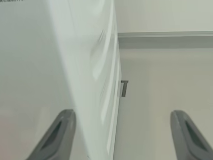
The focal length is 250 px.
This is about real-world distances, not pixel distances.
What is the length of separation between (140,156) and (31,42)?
41.0cm

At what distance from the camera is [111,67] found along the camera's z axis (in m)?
0.542

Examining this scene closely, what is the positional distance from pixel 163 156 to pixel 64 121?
49.7 cm

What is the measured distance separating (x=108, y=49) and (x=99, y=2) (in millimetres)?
110

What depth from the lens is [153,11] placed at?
2.686ft

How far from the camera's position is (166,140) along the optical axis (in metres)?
0.576

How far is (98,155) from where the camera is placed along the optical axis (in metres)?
0.384

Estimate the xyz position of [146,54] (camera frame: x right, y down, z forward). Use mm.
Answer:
(146, -90, 891)

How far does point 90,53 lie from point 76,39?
0.068m

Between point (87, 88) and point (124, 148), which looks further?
point (124, 148)

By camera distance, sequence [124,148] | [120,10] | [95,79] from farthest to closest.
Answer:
[120,10] → [124,148] → [95,79]

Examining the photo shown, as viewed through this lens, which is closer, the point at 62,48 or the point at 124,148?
the point at 62,48

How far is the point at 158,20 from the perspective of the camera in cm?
83.7

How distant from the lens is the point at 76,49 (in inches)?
10.96

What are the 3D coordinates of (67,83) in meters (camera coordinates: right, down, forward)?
(-0.041, 0.004, 0.255)

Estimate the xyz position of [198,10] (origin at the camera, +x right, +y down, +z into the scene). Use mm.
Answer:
(298, -226, 798)

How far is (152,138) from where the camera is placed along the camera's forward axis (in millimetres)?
588

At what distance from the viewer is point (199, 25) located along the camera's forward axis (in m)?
0.832

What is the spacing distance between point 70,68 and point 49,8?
0.067 meters

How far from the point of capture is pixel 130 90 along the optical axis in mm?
739

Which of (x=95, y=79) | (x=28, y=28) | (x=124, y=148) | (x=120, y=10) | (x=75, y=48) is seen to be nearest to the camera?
(x=28, y=28)

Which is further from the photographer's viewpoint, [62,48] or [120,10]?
[120,10]
